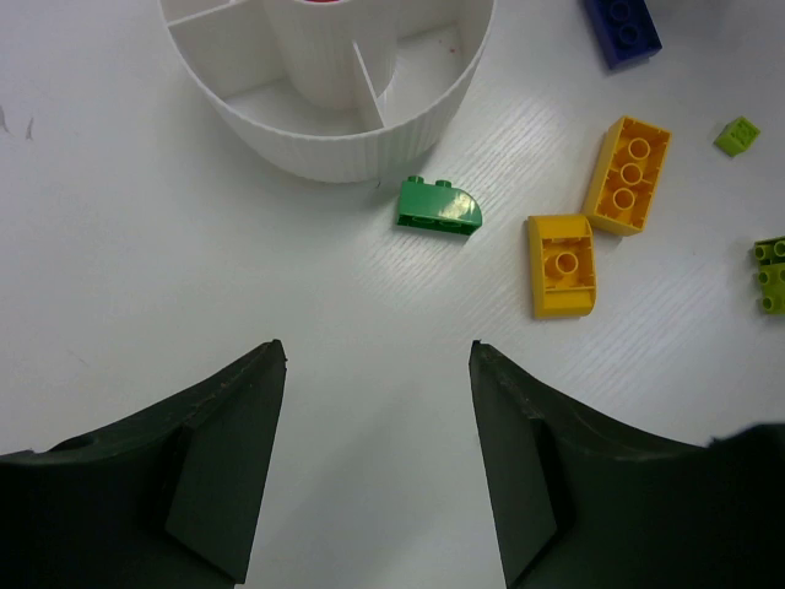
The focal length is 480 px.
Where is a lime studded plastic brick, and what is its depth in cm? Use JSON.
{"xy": [737, 138], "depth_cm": 29.7}
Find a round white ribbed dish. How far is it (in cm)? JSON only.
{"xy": [377, 37], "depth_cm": 21.2}
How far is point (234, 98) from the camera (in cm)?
29.5
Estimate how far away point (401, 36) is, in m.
0.288
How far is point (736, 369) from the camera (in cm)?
29.8
